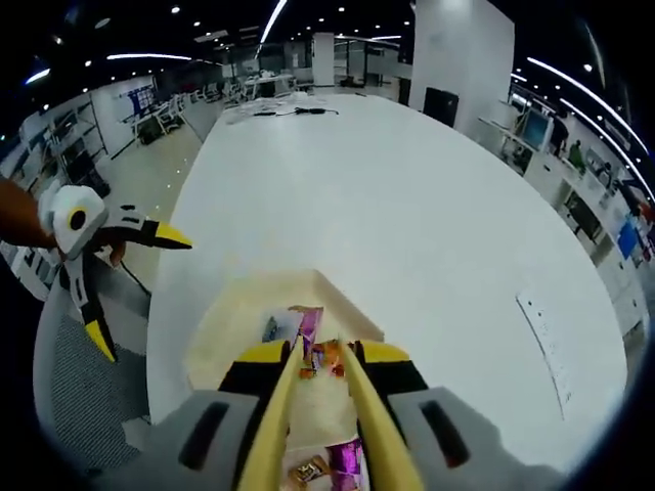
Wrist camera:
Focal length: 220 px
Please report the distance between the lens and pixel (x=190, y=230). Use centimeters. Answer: Depth: 35.5 centimeters.
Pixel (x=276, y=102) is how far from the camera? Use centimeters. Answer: The camera is 100.1 centimeters from pixel (x=276, y=102).
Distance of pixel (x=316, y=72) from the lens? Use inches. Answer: Its depth is about 170.8 inches.
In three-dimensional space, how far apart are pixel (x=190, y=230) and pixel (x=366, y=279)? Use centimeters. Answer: About 32.9 centimeters apart.
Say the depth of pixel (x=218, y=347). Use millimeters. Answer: I'd say 215 millimeters.
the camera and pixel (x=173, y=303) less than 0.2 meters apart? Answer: No
